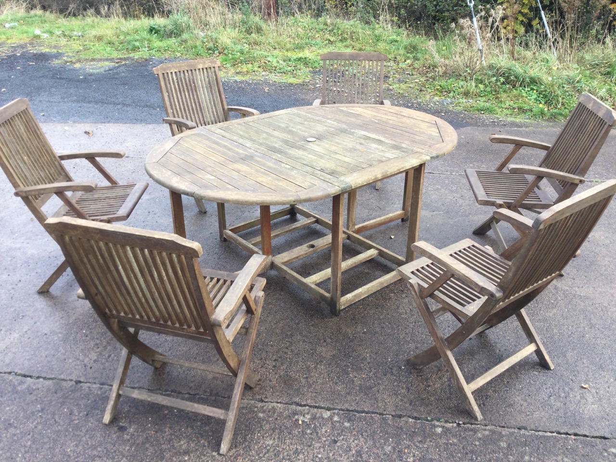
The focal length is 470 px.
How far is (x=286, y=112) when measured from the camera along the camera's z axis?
144 inches

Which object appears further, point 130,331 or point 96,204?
point 96,204

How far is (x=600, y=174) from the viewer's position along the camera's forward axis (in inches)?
182

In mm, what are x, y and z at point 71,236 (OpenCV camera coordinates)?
(-854, 20, 1688)

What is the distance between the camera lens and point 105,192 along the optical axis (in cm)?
326

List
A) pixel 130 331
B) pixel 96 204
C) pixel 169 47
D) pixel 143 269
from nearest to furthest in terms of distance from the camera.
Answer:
pixel 143 269 → pixel 130 331 → pixel 96 204 → pixel 169 47

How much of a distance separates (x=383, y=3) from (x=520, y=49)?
14.3 feet

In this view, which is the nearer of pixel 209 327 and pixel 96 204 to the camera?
pixel 209 327

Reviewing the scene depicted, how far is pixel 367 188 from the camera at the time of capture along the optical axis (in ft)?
14.8

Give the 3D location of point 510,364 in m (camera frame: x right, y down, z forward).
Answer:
(1.03, 0.68, 2.37)

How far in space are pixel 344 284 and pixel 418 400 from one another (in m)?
1.07

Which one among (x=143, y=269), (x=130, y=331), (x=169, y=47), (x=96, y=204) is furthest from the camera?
(x=169, y=47)

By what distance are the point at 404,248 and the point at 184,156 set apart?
70.2 inches

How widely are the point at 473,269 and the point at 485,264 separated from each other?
3.7 inches

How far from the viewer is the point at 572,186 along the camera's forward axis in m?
3.00

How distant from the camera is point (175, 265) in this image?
169 cm

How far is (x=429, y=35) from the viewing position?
33.5 ft

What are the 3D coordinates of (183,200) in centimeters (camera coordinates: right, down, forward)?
(-117, -28, 437)

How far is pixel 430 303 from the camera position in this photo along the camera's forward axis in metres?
3.02

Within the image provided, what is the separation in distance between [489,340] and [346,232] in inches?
50.0

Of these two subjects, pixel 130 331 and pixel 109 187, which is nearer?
pixel 130 331

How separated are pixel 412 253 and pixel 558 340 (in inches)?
40.1

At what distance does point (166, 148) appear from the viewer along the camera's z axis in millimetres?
2895
